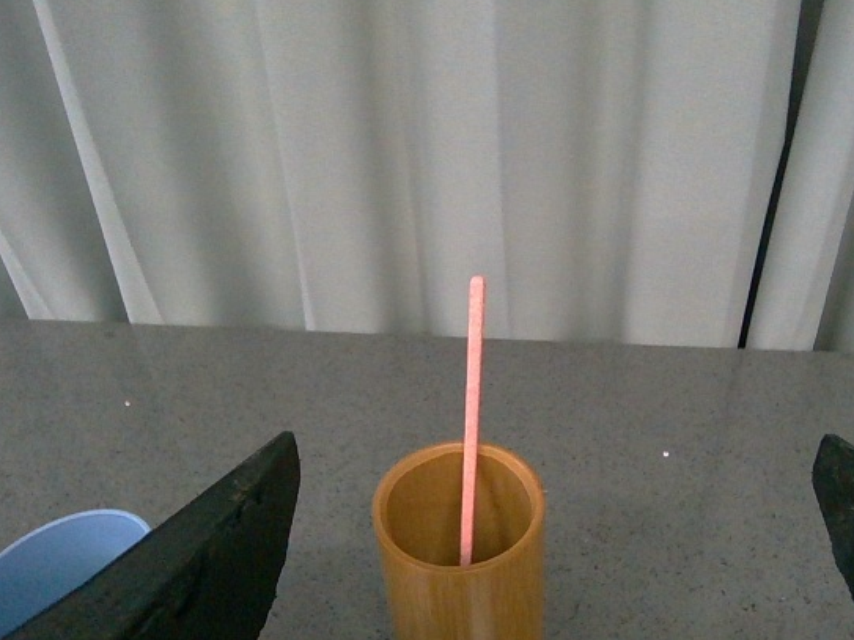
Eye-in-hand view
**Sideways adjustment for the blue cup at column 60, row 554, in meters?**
Approximately 0.22m to the left.

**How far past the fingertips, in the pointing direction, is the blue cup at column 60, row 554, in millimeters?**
It's 130mm.

